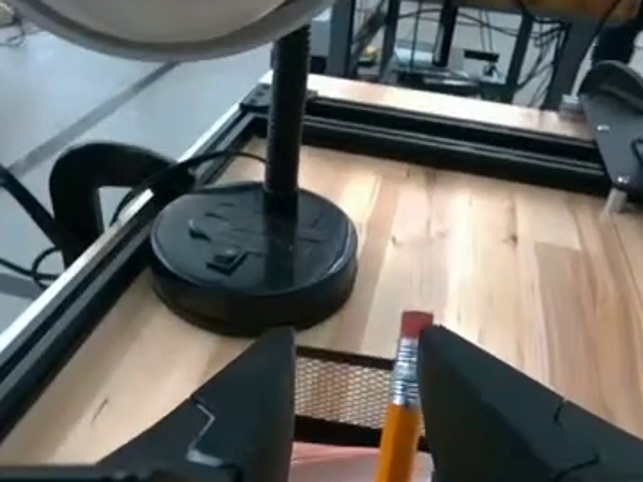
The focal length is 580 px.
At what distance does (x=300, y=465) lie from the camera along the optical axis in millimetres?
226

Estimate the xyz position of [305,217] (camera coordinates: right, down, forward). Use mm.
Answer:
(-10, -15, 365)

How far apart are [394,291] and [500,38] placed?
3083mm

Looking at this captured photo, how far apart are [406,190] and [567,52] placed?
3.715 ft

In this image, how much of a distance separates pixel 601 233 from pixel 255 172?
0.267 metres

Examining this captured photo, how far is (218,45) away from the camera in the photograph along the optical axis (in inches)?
7.41

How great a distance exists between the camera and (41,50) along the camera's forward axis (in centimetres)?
337.0

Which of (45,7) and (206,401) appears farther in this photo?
(45,7)

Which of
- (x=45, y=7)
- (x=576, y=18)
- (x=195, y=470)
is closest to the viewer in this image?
(x=195, y=470)

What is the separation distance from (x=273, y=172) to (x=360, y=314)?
0.104 metres

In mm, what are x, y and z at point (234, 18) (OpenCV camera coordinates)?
(-27, -70, 181)

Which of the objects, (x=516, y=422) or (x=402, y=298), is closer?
(x=516, y=422)

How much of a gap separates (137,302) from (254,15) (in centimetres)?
19.9

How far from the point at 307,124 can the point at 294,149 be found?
171 mm

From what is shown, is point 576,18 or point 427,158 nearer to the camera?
point 427,158

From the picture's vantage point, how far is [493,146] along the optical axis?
51.1 cm

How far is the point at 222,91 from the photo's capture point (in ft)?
9.996

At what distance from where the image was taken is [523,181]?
0.487m

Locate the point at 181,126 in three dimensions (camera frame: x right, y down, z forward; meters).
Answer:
(-0.646, -0.525, 2.653)

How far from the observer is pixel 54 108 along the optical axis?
2720 mm

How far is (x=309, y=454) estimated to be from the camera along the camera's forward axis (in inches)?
9.11

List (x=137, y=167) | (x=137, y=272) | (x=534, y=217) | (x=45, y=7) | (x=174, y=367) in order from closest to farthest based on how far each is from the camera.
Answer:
(x=45, y=7) → (x=174, y=367) → (x=137, y=272) → (x=137, y=167) → (x=534, y=217)

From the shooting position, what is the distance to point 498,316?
343 millimetres
